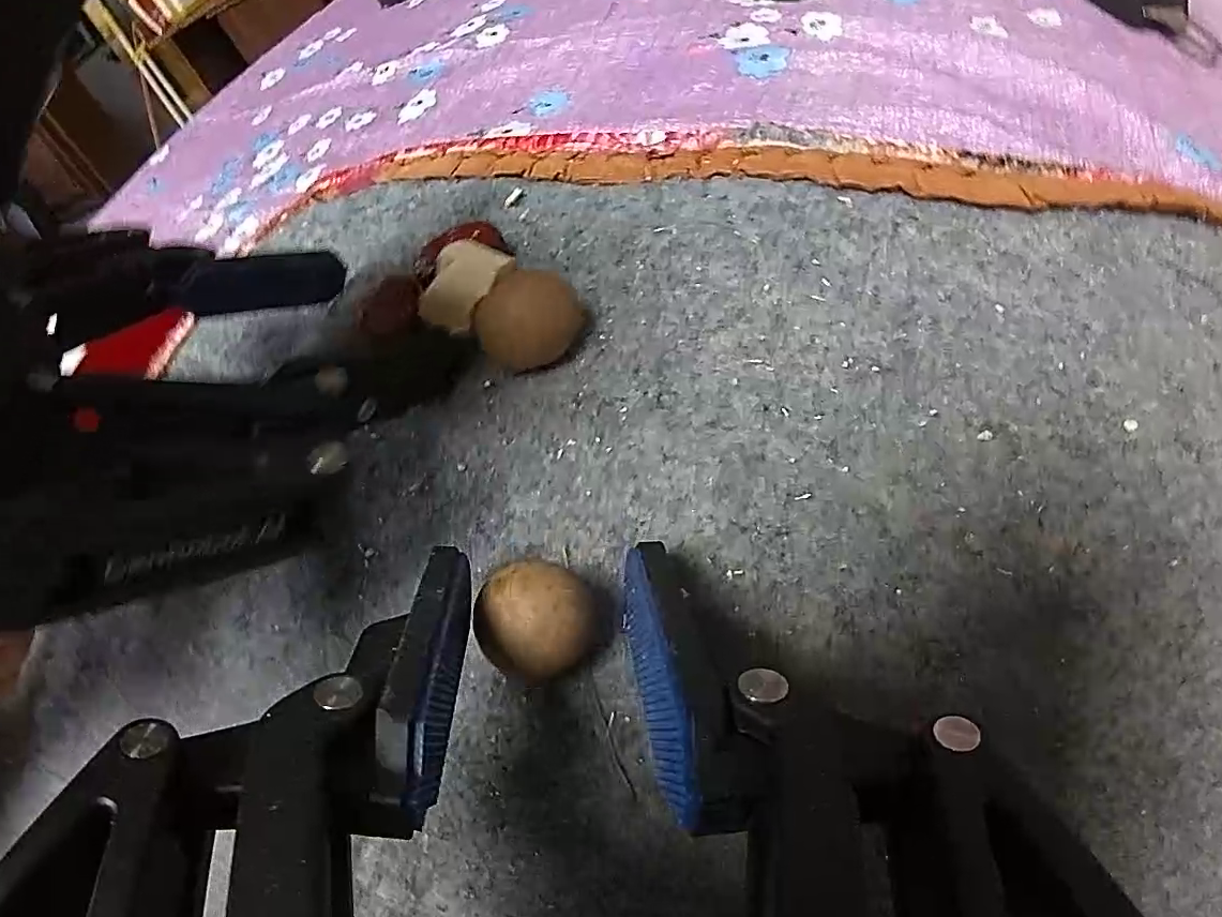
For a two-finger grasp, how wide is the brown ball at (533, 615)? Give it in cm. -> 2.2
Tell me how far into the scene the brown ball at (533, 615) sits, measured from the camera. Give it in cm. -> 10.8
